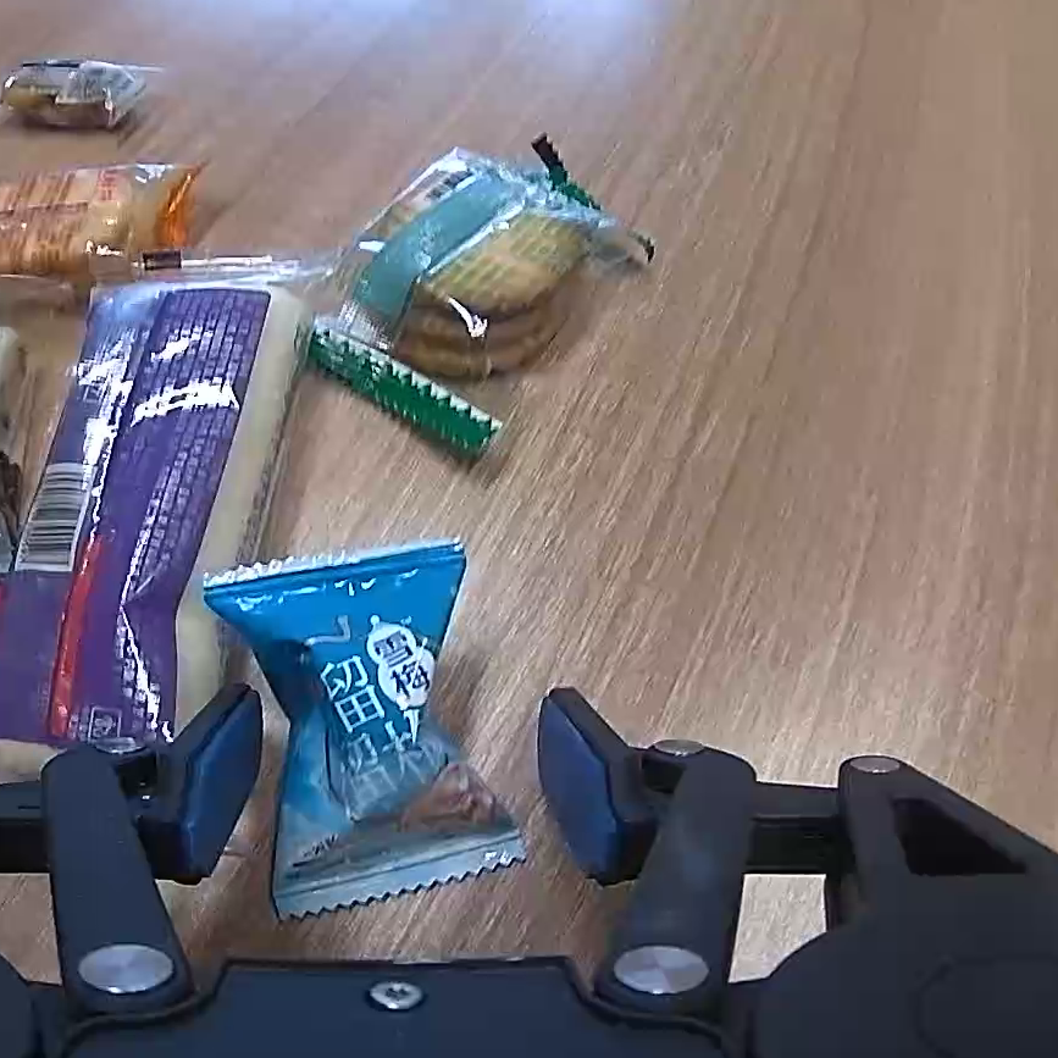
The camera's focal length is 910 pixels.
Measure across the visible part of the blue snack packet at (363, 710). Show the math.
Actual span ≈ 5.3 cm
Opposite edges: (330, 557), (402, 891)
Apparent span = √((402 - 330)² + (891 - 557)²) = 342 px
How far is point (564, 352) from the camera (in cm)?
21.8
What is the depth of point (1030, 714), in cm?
15.9
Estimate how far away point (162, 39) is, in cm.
31.6
